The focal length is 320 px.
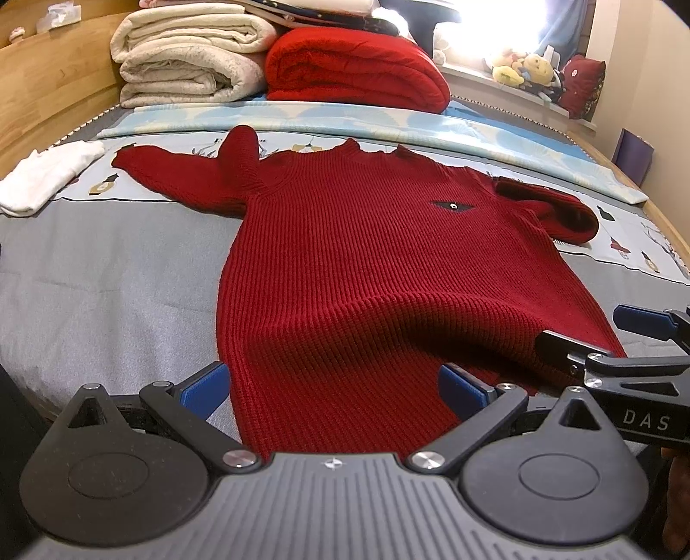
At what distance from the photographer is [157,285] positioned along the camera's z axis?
30.8cm

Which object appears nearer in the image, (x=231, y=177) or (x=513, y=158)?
(x=231, y=177)

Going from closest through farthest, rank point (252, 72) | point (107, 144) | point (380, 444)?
point (380, 444) < point (107, 144) < point (252, 72)

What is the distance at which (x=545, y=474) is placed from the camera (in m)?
0.05

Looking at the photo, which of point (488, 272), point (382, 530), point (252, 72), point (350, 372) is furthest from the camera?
point (252, 72)

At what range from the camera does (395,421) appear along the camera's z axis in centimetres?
22.4

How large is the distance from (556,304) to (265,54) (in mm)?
1027

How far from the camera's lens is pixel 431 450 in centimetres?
6.4

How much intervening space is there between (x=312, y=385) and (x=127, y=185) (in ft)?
1.60

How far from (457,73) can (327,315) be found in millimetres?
1418

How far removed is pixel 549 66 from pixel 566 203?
1296 mm

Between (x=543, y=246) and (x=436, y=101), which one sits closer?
(x=543, y=246)

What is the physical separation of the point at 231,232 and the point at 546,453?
1.269 feet

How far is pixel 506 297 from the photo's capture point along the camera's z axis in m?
0.33

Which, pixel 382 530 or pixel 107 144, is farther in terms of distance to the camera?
pixel 107 144

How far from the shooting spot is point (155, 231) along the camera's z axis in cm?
37.4

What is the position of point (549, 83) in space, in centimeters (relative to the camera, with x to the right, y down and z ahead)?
(107.9, -104.0, 111.3)

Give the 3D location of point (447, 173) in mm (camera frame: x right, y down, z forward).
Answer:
(203, -212, 542)

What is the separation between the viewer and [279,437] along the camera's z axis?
0.688ft

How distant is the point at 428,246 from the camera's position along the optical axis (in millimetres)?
380

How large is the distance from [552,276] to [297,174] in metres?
0.40

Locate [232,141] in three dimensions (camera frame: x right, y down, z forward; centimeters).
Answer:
(-16.4, -22.9, 44.5)

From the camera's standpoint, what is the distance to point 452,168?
55.9 cm
